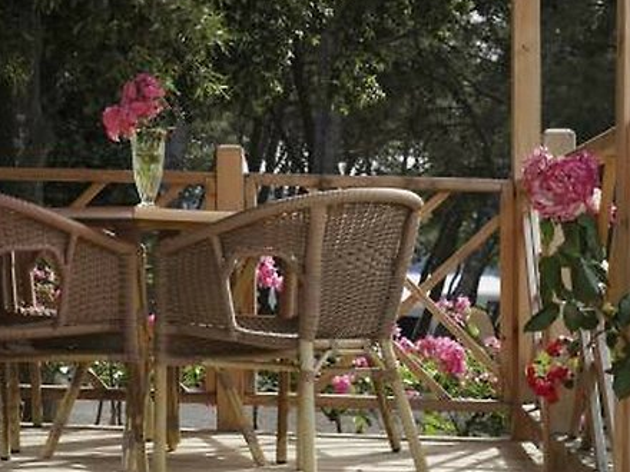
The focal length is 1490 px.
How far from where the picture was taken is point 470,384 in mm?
6445

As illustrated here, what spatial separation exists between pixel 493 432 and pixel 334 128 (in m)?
8.15

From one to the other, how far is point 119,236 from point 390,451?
123 centimetres

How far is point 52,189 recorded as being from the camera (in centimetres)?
1106

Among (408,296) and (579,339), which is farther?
(408,296)

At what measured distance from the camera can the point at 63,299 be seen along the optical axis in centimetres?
401

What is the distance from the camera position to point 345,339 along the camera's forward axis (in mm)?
4038

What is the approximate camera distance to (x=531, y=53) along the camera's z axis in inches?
206

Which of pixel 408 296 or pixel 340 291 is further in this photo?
pixel 408 296

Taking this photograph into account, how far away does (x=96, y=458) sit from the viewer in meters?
4.64

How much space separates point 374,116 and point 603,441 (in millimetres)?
12785

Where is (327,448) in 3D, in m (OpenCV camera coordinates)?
(0.04, 0.72, 5.05)

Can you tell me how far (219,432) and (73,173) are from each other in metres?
1.12

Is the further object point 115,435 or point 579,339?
point 115,435

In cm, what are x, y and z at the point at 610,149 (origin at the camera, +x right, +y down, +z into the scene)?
(76, -22, 387)

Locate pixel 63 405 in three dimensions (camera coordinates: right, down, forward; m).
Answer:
(-0.78, 0.53, 4.64)

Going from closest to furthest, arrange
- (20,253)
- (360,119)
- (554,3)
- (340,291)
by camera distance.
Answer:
(340,291)
(20,253)
(554,3)
(360,119)

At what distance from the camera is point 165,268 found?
13.3 feet

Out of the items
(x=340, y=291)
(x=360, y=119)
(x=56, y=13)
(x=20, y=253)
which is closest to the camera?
(x=340, y=291)

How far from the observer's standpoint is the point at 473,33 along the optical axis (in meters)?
16.4

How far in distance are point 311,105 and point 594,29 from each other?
285cm

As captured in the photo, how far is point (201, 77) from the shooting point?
809 cm

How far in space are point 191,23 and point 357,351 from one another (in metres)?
3.69
